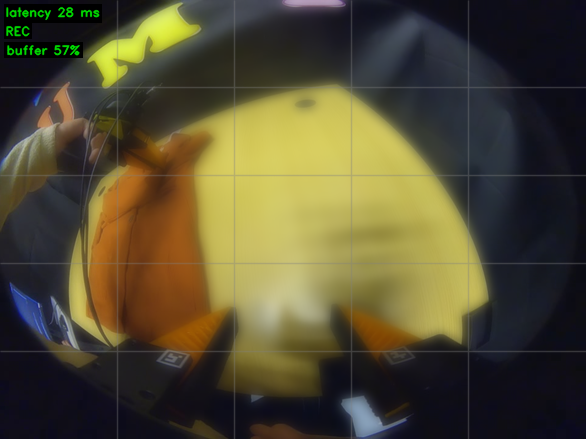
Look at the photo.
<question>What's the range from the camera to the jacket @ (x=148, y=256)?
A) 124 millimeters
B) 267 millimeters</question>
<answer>B) 267 millimeters</answer>
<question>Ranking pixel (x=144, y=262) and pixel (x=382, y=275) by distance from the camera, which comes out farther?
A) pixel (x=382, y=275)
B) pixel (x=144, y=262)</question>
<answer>B) pixel (x=144, y=262)</answer>
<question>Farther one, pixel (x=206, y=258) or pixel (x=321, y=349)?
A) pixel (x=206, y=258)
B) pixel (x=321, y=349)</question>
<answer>A) pixel (x=206, y=258)</answer>
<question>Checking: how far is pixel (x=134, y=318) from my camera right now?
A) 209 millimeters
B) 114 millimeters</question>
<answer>A) 209 millimeters</answer>
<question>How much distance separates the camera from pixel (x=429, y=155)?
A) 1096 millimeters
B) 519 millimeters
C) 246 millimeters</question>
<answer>B) 519 millimeters</answer>
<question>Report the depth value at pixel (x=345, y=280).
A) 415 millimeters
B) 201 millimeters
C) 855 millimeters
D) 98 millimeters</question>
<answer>B) 201 millimeters</answer>
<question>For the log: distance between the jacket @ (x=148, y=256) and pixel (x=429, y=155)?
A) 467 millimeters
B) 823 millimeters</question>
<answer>B) 823 millimeters</answer>
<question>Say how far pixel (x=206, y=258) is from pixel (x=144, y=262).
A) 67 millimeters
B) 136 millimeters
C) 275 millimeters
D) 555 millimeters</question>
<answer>B) 136 millimeters</answer>
